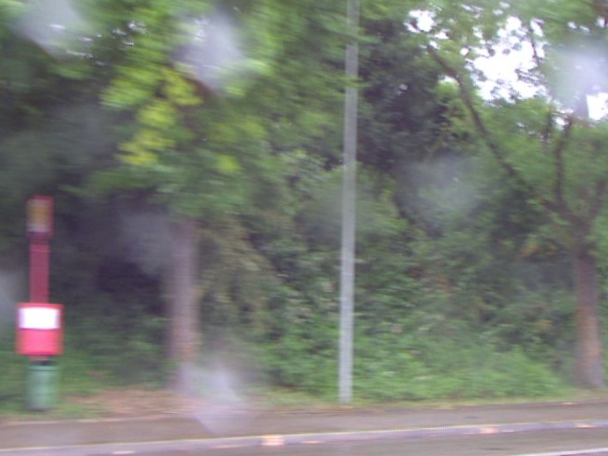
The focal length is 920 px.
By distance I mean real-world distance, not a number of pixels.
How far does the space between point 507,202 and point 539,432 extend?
14.6 meters

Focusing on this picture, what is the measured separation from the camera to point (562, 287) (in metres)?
25.7

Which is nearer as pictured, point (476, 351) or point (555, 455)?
point (555, 455)

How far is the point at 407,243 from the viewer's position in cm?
2431

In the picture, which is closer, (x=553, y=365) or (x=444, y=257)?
(x=553, y=365)

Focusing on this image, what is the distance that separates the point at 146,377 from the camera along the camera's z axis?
15704mm

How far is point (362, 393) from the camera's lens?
17.6 meters

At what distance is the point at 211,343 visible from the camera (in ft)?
62.3

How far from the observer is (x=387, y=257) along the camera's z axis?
23.7m

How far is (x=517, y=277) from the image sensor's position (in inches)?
1026

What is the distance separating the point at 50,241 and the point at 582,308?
12.4 m

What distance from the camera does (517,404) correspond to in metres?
17.7

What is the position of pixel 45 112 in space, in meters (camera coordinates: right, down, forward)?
(-5.25, -2.23, 18.58)

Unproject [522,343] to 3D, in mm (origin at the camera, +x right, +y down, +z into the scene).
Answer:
(5626, 2902, 24436)

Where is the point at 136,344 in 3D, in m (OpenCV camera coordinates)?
(-2.94, 1.95, 15.84)

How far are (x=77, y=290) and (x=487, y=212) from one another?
1251cm

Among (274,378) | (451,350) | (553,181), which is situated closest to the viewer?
(274,378)

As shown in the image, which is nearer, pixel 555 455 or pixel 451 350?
pixel 555 455

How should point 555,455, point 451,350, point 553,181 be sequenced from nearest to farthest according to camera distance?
point 555,455, point 451,350, point 553,181

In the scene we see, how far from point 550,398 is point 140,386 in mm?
8872

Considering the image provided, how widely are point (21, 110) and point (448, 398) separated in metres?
10.1

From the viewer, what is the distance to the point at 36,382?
13.4m

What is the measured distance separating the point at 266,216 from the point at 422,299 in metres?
6.65
